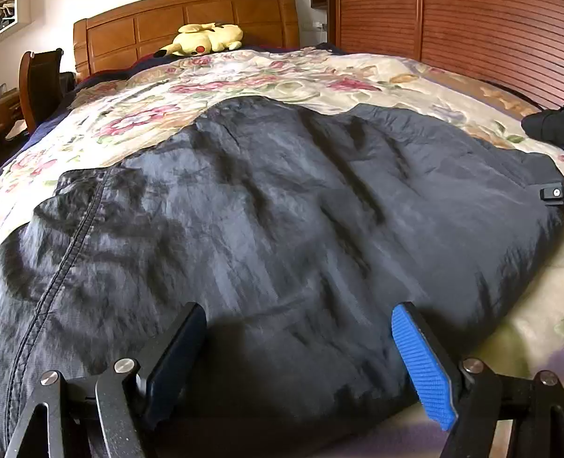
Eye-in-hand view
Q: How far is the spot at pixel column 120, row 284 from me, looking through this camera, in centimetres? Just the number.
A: 13.9
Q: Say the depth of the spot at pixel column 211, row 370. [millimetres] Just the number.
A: 106
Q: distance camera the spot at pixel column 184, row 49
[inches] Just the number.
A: 49.3
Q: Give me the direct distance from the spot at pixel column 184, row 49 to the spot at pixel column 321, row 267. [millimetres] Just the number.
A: 1565
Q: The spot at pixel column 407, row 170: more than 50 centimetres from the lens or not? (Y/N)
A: N
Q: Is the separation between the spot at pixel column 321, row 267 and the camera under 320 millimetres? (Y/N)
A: Y
